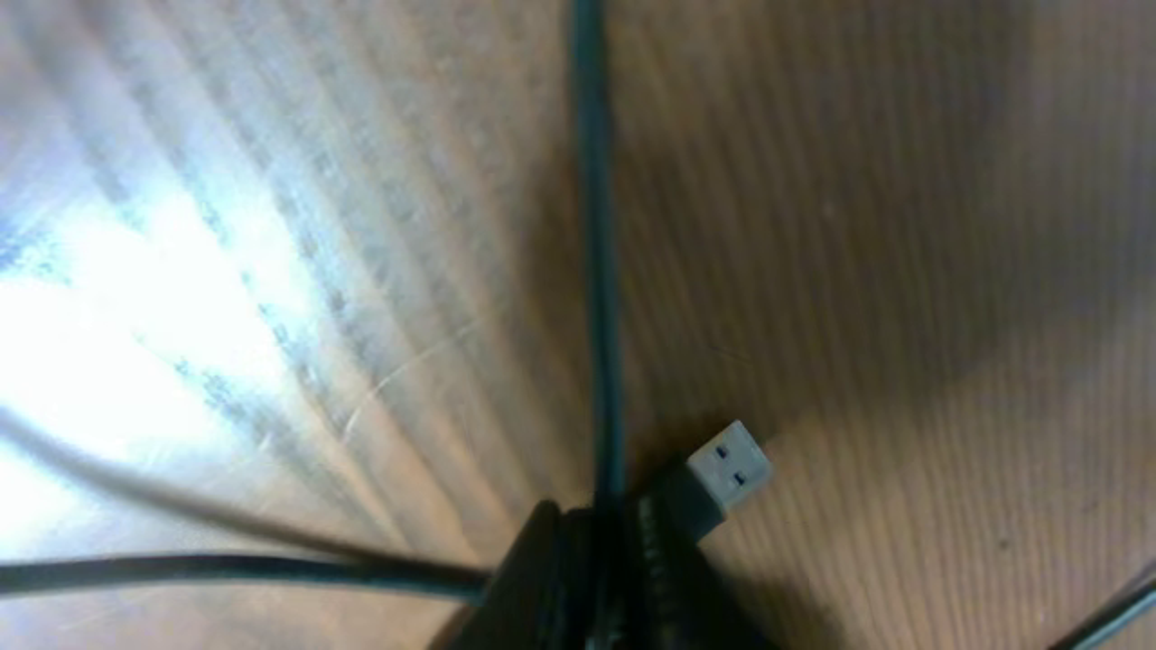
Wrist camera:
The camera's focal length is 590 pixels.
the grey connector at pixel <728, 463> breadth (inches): 0.5
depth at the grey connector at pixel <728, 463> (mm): 113
